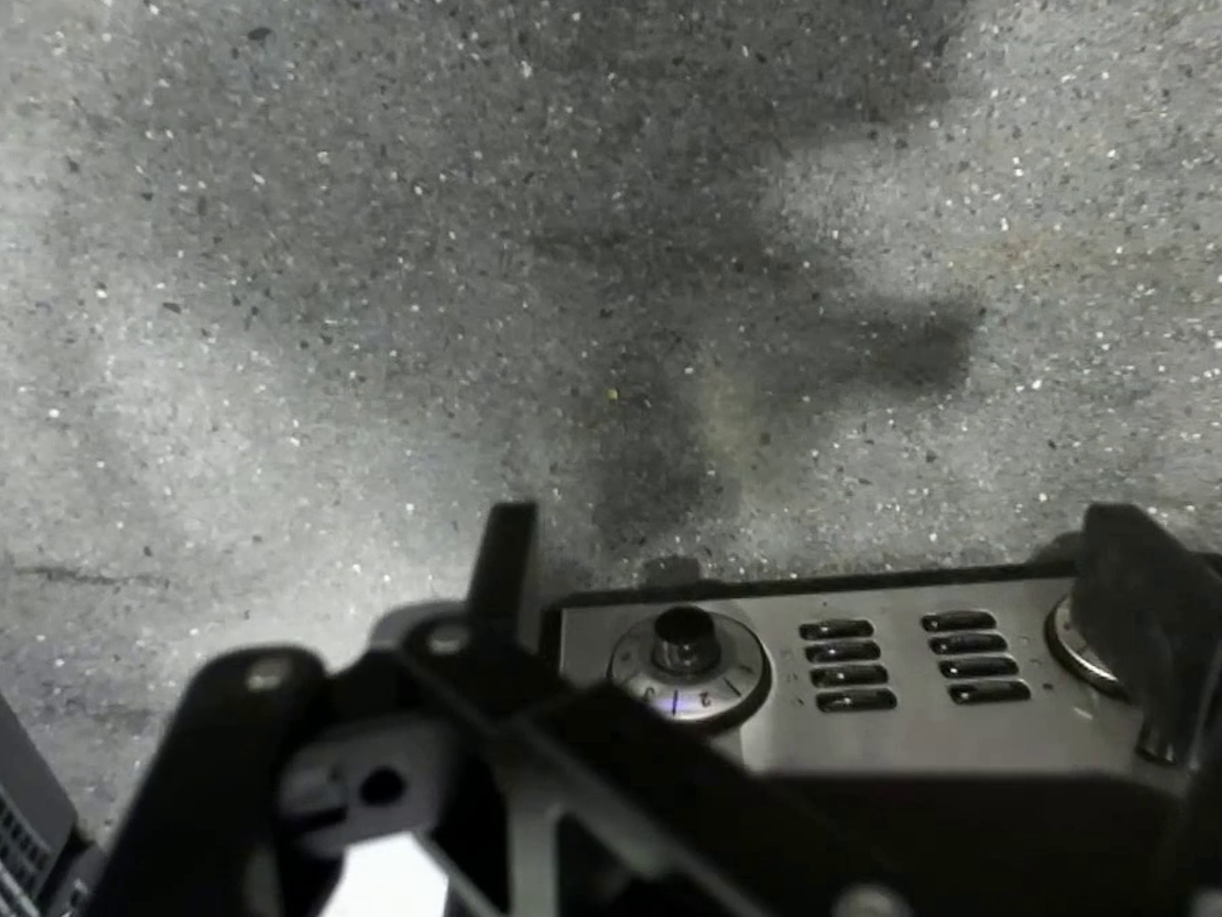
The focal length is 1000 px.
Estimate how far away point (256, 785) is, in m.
0.09
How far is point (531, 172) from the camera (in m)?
0.28
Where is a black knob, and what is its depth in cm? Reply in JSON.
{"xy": [691, 649], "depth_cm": 30.3}
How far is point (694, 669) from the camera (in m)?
0.31
